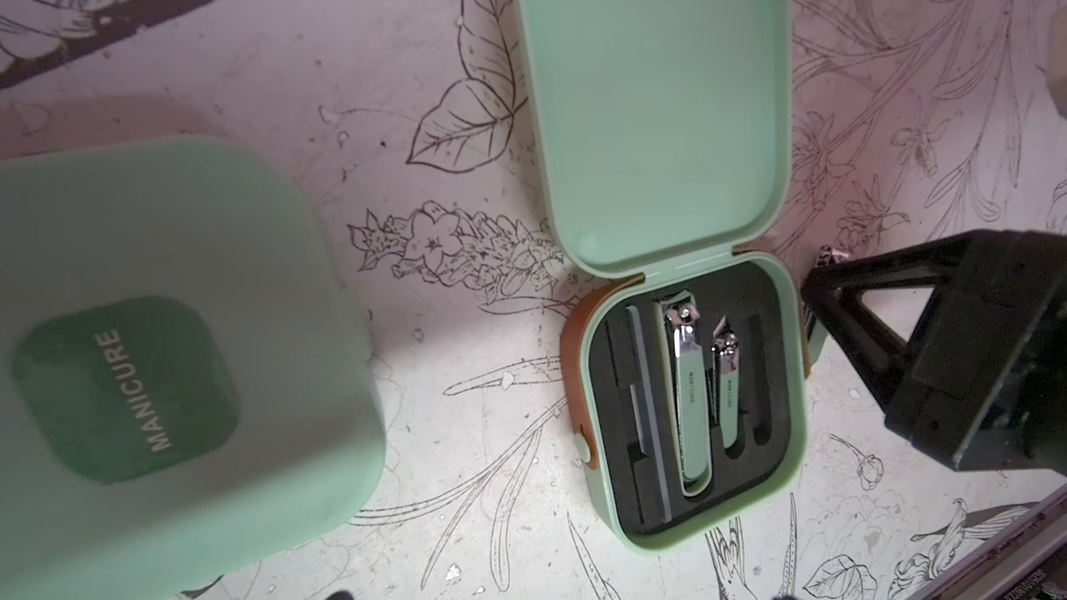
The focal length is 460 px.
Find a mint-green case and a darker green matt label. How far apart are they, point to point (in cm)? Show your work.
Mint-green case: at (160, 433), depth ≈ 11.9 cm
Darker green matt label: at (119, 371), depth ≈ 11.4 cm
Offset across the image ≈ 1.6 cm
Depth offset = 11.9 − 11.4 = 0.5 cm
Total distance = √(offset across the image² + depth offset²) = √(1.6² + 0.5²) = 1.7 cm
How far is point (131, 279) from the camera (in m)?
0.112
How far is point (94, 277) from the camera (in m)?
0.110
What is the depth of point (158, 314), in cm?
11.5
